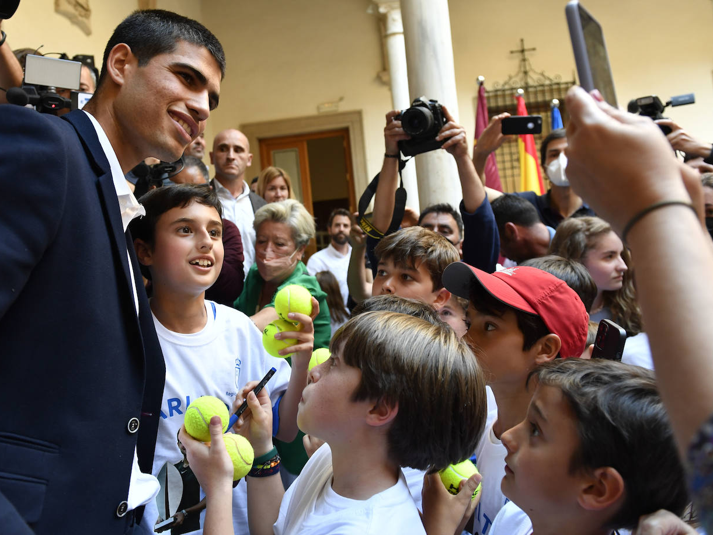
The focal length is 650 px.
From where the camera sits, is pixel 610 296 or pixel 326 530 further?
pixel 610 296

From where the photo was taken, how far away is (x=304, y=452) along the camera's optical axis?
2.39 metres

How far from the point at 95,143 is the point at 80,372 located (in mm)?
428

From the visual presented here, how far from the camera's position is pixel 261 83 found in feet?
33.7

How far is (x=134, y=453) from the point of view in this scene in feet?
4.04

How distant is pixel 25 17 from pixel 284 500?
5.96m

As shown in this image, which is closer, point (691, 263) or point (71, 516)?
point (691, 263)

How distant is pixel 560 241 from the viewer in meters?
2.96

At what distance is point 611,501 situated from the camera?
3.68 ft

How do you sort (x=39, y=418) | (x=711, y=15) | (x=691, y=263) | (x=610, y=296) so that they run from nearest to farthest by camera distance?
(x=691, y=263) < (x=39, y=418) < (x=610, y=296) < (x=711, y=15)

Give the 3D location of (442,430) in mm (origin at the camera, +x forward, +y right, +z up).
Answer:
(1426, 191, -359)

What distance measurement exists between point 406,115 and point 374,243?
587 mm

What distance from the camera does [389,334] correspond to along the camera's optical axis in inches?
57.0

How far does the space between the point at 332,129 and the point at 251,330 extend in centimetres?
858

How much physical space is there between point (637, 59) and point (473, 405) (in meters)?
10.3

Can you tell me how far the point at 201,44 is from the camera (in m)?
1.52

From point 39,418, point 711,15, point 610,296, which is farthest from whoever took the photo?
point 711,15

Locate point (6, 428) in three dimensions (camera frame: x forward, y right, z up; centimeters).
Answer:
(101, -55, -25)

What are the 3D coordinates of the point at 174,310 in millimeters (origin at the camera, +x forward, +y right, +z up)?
(2031, -573, -135)

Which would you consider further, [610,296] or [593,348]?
[610,296]

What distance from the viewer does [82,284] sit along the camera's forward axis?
1.10 meters

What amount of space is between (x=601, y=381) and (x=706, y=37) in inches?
431

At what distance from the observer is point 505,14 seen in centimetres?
1045
